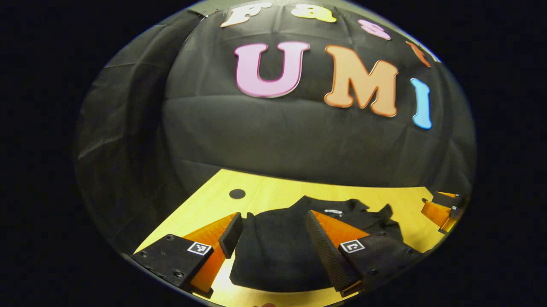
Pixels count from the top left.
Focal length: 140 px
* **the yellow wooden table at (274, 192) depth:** 41.5 cm
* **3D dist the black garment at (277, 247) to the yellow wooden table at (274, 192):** 22.2 cm
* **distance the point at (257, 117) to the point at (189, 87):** 39.7 cm
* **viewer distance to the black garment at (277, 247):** 20.6 cm
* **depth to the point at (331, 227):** 9.9 cm
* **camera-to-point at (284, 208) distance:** 32.5 cm
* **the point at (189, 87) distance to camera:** 46.6 cm
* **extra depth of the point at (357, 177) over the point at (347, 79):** 14.1 cm
